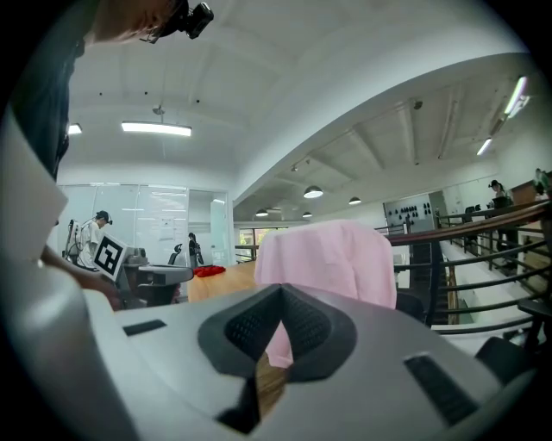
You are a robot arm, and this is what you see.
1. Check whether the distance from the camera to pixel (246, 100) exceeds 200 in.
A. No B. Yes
A
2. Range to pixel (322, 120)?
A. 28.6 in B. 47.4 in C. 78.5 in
B
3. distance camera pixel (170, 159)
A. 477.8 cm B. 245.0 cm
B
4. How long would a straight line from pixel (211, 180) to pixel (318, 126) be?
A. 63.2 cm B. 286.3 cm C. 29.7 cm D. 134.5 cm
B
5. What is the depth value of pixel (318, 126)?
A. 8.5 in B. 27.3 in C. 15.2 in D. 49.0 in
D
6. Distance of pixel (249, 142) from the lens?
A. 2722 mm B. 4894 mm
A
